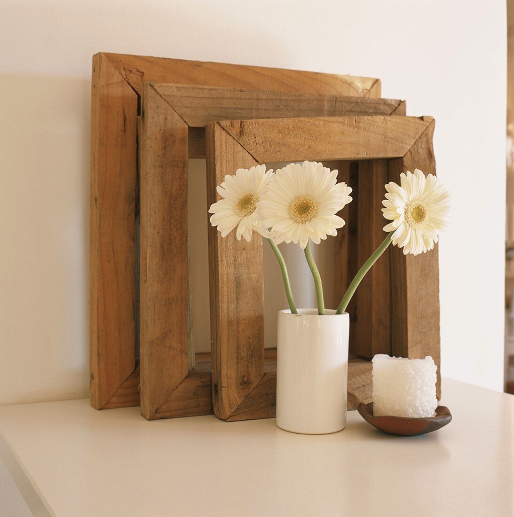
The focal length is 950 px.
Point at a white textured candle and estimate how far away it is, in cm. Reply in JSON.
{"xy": [404, 387], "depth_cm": 105.4}
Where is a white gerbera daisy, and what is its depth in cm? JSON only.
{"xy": [303, 203], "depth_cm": 100.4}
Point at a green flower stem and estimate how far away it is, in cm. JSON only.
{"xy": [362, 273], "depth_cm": 107.5}
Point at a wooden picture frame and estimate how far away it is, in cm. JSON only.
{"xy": [123, 195], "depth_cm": 117.3}
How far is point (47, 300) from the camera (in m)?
1.191
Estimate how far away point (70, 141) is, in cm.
119.4
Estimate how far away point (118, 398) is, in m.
1.172
